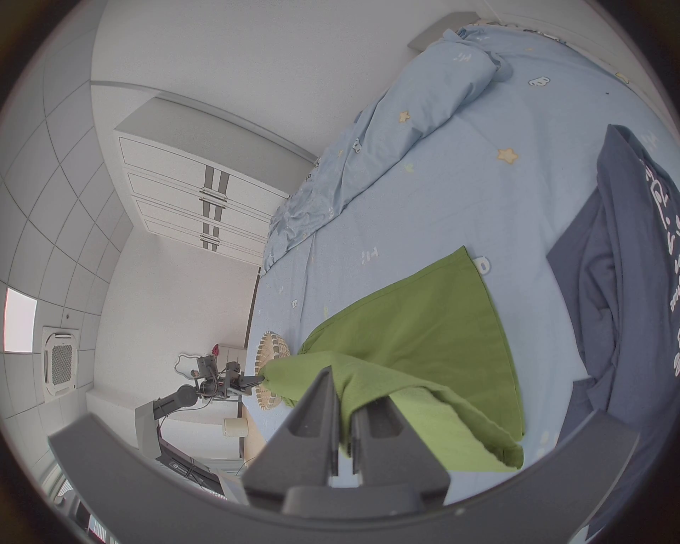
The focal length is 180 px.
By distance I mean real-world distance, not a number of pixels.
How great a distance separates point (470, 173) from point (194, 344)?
3.94m

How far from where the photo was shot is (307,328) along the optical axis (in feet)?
1.83

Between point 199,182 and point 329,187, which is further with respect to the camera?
point 199,182

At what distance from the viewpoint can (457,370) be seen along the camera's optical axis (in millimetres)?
194

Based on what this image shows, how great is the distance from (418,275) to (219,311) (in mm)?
3601

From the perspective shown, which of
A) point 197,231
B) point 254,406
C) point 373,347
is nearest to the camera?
point 373,347

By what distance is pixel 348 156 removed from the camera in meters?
0.53

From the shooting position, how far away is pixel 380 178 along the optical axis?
468 millimetres

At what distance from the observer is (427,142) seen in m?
0.35

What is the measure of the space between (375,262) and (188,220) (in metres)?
2.09

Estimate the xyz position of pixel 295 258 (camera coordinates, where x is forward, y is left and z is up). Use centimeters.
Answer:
(83.3, 19.9, 6.7)

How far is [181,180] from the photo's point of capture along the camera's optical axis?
1.07 m

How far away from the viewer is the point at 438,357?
0.720ft

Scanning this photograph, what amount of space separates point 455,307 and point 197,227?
7.537ft

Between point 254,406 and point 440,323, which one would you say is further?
point 254,406

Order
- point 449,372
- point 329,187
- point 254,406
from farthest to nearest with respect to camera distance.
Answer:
point 254,406 > point 329,187 > point 449,372

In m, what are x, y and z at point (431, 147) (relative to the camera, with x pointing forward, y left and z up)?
(0.341, -0.211, 0.286)

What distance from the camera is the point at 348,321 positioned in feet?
1.29

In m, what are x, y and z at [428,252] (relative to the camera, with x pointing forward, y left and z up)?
(0.296, -0.154, 0.035)

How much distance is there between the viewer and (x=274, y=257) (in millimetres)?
1095

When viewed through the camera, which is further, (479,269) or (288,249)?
(288,249)

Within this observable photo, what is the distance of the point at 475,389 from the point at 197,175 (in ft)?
5.71

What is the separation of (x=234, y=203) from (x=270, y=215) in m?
0.33
